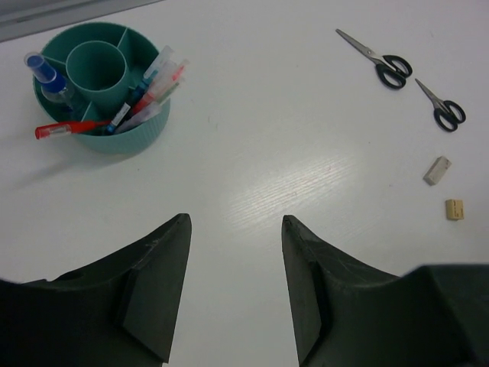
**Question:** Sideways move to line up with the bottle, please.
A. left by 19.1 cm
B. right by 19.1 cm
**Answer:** A.

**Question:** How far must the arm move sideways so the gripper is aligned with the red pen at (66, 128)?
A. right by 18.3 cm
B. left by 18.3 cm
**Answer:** B.

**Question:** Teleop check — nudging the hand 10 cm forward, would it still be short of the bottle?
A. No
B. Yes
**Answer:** B.

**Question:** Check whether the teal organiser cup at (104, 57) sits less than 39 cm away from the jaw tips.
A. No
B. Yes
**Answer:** B.

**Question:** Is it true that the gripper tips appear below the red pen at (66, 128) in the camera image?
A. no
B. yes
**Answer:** B.

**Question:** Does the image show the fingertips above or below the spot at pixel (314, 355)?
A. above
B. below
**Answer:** A.

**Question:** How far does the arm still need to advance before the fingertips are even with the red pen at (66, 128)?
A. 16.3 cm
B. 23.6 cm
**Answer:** A.

